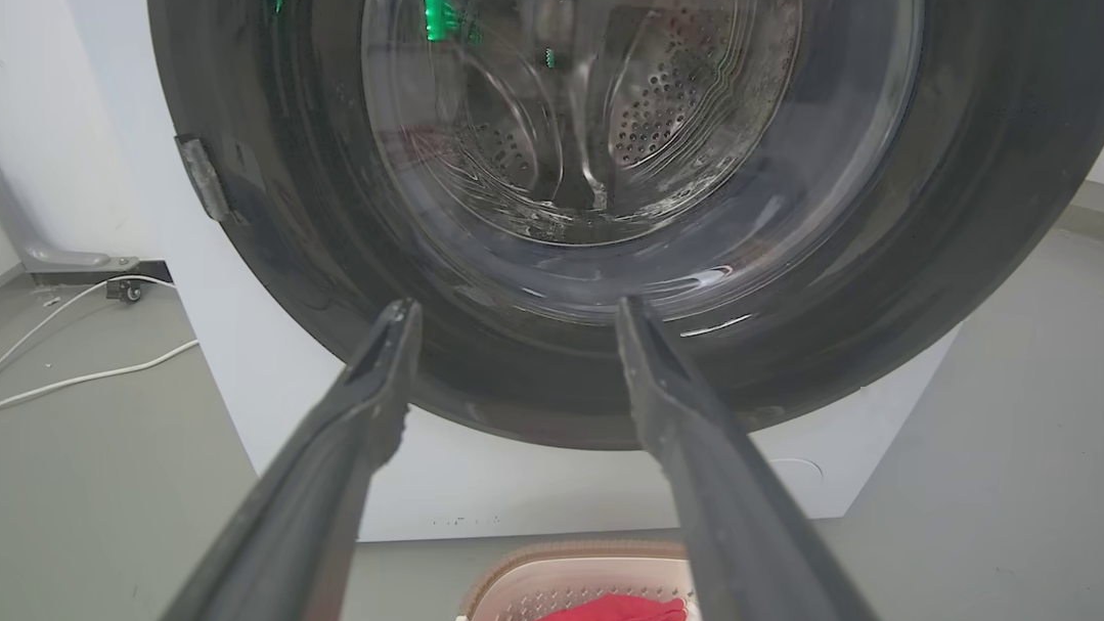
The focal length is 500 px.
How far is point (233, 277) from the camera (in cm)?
34.7
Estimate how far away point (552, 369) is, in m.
0.372
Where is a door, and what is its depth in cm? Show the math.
Position in the image: (1004, 184)
Edge pixels: (203, 189), (1077, 189)
Span in the image = 1077 − 203 = 874 px
True span ≈ 48.8 cm
Distance from the camera = focal length × true span / span in the image = 500 × 48.8 / 874 = 27.9 cm
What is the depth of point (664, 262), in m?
0.392
